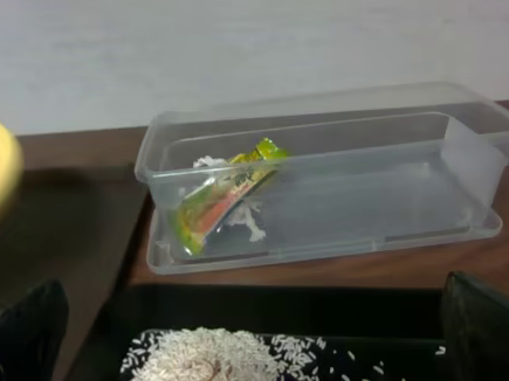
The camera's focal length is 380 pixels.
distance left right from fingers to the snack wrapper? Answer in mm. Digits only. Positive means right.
-34
